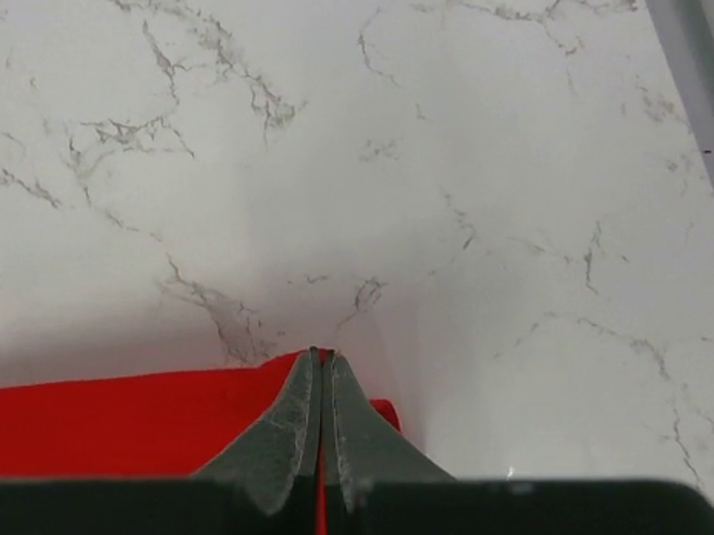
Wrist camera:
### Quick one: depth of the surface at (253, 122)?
Roughly 22 centimetres from the viewpoint.

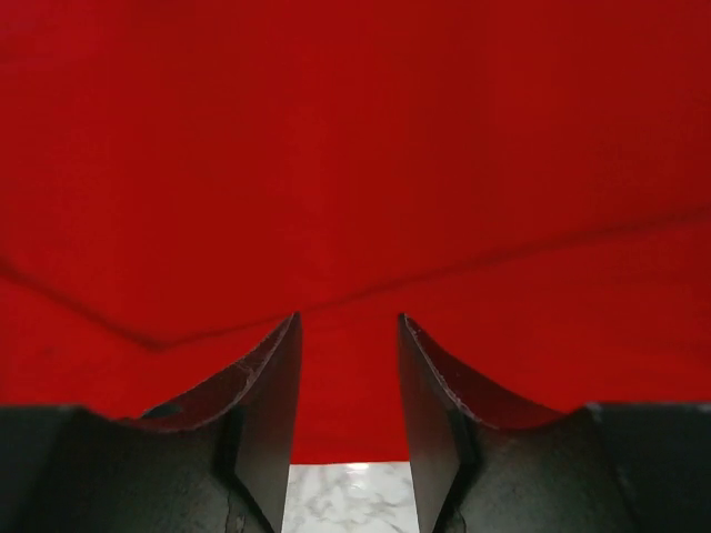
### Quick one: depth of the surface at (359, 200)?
Roughly 28 centimetres from the viewpoint.

